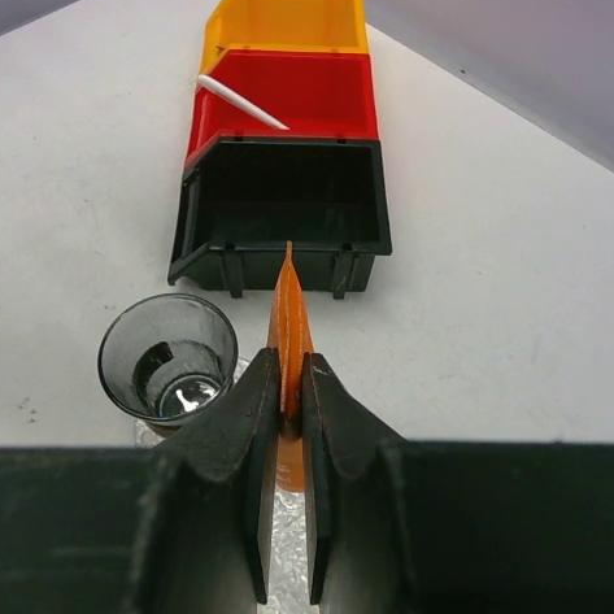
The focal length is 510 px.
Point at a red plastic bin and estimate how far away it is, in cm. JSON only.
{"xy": [321, 94], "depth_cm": 53.3}
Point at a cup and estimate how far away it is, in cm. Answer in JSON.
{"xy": [168, 353], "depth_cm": 36.4}
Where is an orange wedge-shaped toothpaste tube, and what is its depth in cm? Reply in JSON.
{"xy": [290, 335], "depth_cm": 13.0}
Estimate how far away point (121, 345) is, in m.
0.320
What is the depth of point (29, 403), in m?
0.400
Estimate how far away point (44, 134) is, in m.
0.545
